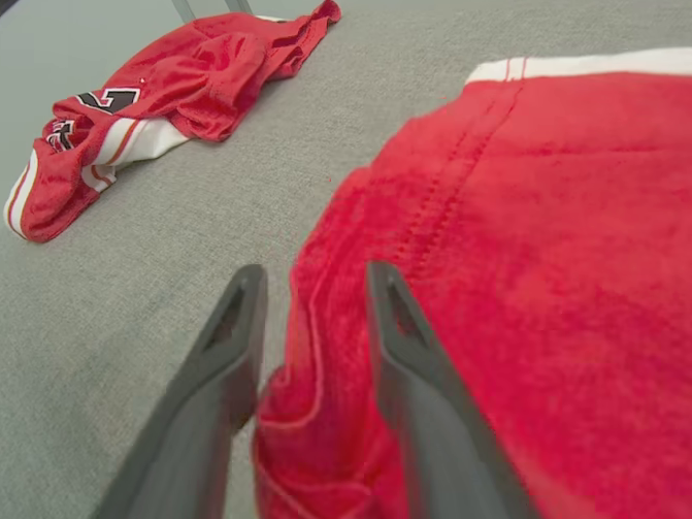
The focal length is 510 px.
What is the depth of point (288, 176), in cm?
28.0
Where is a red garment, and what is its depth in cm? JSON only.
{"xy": [180, 93], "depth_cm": 37.4}
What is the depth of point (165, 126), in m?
0.379
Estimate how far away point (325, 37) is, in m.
0.426
